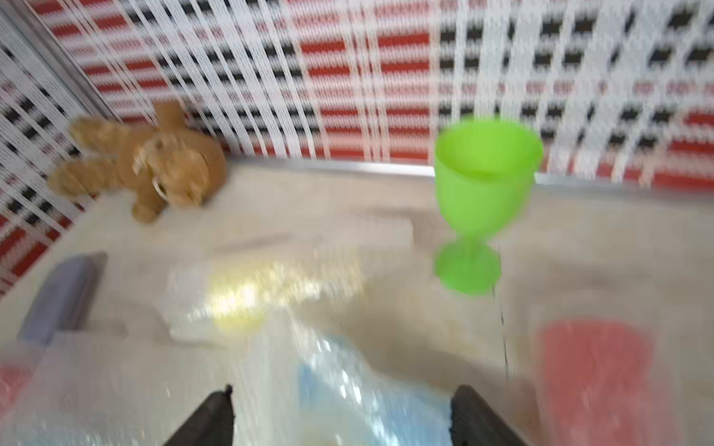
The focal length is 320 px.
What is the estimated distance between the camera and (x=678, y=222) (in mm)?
403

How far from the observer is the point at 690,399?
289 mm

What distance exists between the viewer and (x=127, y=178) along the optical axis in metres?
0.540

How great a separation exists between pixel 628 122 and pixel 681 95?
49 millimetres

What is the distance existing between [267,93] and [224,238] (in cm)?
23.8

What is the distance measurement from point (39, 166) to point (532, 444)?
85.6cm

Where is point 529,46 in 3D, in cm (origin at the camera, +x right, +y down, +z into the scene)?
(20.0, -19.2, 39.5)

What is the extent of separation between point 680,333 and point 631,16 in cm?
29.9

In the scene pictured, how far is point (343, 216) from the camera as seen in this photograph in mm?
492

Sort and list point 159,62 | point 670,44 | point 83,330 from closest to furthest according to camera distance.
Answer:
point 670,44
point 83,330
point 159,62

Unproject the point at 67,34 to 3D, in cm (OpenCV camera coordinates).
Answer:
(-50.4, -30.5, 53.2)

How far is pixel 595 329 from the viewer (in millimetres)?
254

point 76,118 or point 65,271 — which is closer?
point 65,271

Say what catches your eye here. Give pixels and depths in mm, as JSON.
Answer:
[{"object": "grey oblong case", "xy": [61, 295], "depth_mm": 436}]

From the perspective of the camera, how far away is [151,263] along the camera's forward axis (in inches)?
19.40

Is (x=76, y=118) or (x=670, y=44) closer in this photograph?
(x=670, y=44)

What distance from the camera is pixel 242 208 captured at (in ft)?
1.777

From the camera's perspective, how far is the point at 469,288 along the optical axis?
0.383 m
